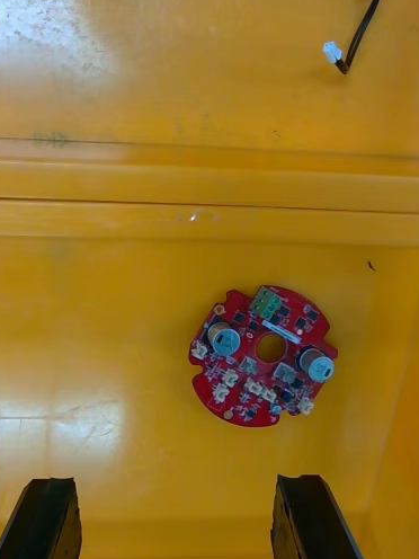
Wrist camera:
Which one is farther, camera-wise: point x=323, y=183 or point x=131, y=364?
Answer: point x=131, y=364
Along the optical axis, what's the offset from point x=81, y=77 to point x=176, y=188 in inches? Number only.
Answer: -1.5
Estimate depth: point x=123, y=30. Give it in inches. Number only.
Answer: 8.4
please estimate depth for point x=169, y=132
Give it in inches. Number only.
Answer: 9.2
